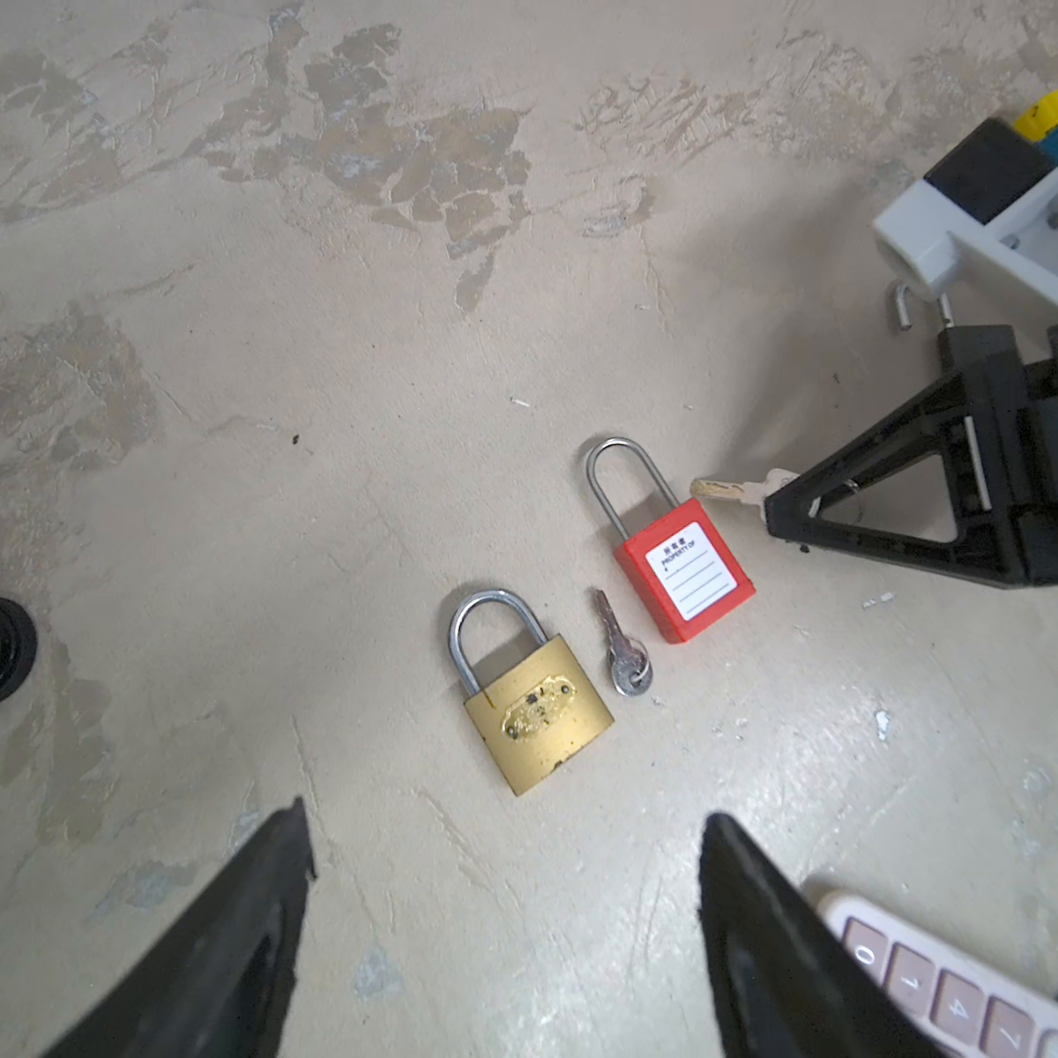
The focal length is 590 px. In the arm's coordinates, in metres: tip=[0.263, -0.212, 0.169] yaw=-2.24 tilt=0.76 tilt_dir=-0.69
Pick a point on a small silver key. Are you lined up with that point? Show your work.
Small silver key: pixel (629, 659)
Spot straight below the gripper: (490, 763)
Error right in the picture ≈ 0.059 m
Error up in the picture ≈ 0.039 m
Picture right, in the arm's axes = (cos(yaw), sin(yaw)) = (cos(-2.24), sin(-2.24)) = (-0.620, -0.784)
Picture up, in the arm's axes = (-sin(yaw), cos(yaw)) = (0.784, -0.620)
Move = error right × picture right + error up × picture up = 0.059 × (-0.620, -0.784) + 0.039 × (0.784, -0.620) = (-0.006, -0.070) m
Target = tip + move = (0.263, -0.212) + (-0.006, -0.070) = (0.257, -0.282) m
Length of the move = √((-0.006)² + (-0.070)²) = 0.070 m
Lined up (within 0.02 m)? 0.070 ≥ 0.02, so no
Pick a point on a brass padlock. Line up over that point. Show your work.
Brass padlock: pixel (540, 711)
Spot straight below the gripper: (490, 763)
Error right in the picture ≈ 0.020 m
Error up in the picture ≈ 0.020 m
Picture right, in the arm's axes = (cos(yaw), sin(yaw)) = (cos(-2.24), sin(-2.24)) = (-0.620, -0.784)
Picture up, in the arm's axes = (-sin(yaw), cos(yaw)) = (0.784, -0.620)
Move = error right × picture right + error up × picture up = 0.020 × (-0.620, -0.784) + 0.020 × (0.784, -0.620) = (0.003, -0.028) m
Target = tip + move = (0.263, -0.212) + (0.003, -0.028) = (0.266, -0.240) m
Length of the move = √(0.003² + (-0.028)²) = 0.028 m
Lined up before moving (within 0.02 m)? 0.028 ≥ 0.02, so no
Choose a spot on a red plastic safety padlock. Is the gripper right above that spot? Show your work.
Red plastic safety padlock: pixel (681, 567)
Spot straight below the gripper: (490, 763)
Error right in the picture ≈ 0.080 m
Error up in the picture ≈ 0.072 m
Picture right, in the arm's axes = (cos(yaw), sin(yaw)) = (cos(-2.24), sin(-2.24)) = (-0.620, -0.784)
Picture up, in the arm's axes = (-sin(yaw), cos(yaw)) = (0.784, -0.620)
Move = error right × picture right + error up × picture up = 0.080 × (-0.620, -0.784) + 0.072 × (0.784, -0.620) = (0.007, -0.107) m
Target = tip + move = (0.263, -0.212) + (0.007, -0.107) = (0.270, -0.319) m
Length of the move = √(0.007² + (-0.107)²) = 0.107 m
Lined up (within 0.02 m)? 0.107 ≥ 0.02, so no
